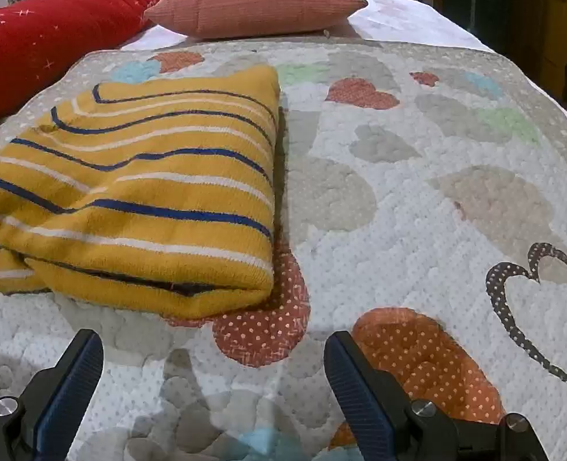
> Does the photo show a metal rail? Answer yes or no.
No
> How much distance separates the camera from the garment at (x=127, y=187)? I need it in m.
0.180 meters
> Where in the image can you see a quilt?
(x=422, y=199)
